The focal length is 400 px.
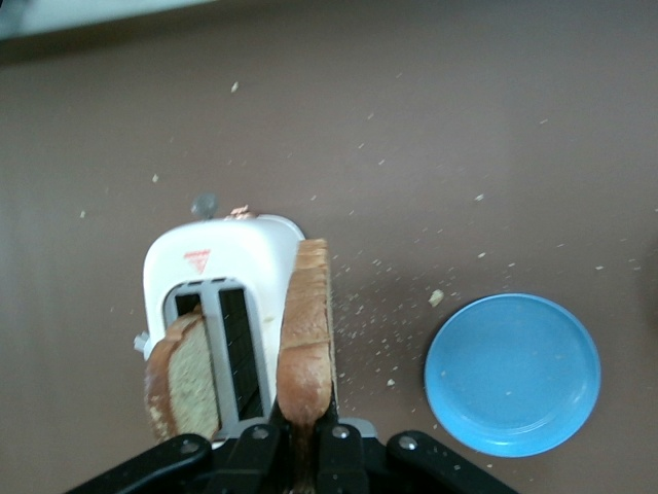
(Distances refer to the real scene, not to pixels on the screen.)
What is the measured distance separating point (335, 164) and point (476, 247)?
19.9 cm

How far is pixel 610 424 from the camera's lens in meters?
0.48

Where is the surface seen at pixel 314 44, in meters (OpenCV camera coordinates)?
(-0.022, -0.251, 0.481)

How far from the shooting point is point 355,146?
48.6cm

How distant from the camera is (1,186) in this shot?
1.763 feet

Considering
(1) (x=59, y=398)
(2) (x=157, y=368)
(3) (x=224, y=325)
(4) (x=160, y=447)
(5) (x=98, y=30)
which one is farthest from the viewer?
(1) (x=59, y=398)

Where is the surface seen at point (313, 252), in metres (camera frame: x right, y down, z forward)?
(-0.011, 0.001, 0.220)

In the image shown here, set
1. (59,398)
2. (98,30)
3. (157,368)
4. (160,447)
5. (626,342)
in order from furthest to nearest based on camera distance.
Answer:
1. (59,398)
2. (98,30)
3. (626,342)
4. (157,368)
5. (160,447)

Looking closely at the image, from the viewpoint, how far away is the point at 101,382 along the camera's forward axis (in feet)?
1.79

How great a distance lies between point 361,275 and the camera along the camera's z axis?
19.58 inches

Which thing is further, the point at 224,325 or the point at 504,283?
the point at 504,283

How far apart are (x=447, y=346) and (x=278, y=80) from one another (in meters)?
0.39

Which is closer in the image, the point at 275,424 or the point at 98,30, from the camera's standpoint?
the point at 275,424

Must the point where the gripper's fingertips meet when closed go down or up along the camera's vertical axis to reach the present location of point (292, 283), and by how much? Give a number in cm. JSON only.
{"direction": "up", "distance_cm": 4.7}

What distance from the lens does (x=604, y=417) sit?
0.48m

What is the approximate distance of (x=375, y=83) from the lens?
0.48 meters

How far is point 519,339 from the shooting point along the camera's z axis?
47.7 centimetres

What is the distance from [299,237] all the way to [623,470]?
48.6 cm

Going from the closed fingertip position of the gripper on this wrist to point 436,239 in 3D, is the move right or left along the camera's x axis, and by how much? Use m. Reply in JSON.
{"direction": "right", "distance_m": 0.137}

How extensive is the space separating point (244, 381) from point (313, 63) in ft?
1.22

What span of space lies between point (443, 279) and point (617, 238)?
0.674ft

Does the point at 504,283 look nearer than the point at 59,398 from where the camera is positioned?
Yes

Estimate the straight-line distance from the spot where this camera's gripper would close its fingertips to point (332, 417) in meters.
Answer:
0.04

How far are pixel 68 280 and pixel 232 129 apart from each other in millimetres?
307

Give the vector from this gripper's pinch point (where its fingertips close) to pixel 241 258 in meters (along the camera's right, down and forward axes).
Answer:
(-0.068, -0.056, 0.178)

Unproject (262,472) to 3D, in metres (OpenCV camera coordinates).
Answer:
(-0.017, 0.053, 0.095)

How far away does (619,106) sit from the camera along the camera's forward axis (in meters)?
0.45
